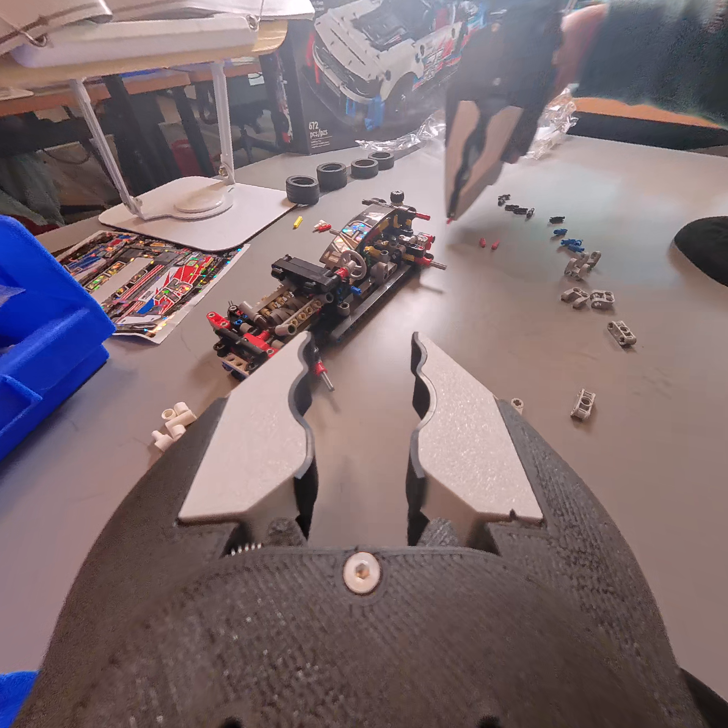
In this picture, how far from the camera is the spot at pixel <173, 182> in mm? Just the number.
462
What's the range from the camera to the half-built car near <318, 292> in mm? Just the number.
220
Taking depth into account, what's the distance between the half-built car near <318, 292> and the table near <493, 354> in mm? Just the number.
139
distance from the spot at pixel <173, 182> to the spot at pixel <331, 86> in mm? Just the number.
296
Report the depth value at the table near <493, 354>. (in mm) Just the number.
233
